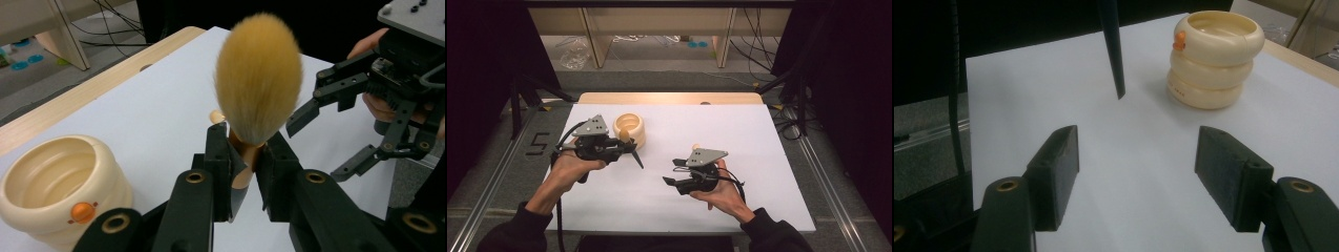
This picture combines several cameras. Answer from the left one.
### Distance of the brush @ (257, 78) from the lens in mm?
63 millimeters

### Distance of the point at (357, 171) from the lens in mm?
182 millimeters

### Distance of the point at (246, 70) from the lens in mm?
63 millimeters

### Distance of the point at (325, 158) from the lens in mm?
351 millimeters

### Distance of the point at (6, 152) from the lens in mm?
372 millimeters

